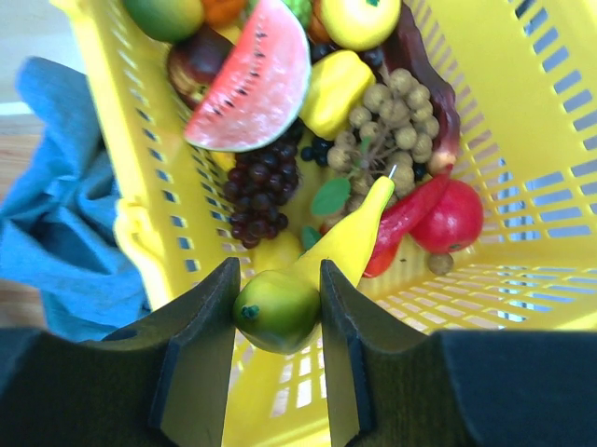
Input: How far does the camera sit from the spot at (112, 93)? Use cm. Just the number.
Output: 21.9
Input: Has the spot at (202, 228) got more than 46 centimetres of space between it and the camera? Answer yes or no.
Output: No.
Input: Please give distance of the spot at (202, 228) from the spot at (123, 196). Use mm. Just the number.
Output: 88
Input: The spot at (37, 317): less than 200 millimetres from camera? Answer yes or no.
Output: No.
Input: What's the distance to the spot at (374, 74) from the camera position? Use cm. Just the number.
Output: 39.3
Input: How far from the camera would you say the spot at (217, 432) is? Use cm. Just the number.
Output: 10.2
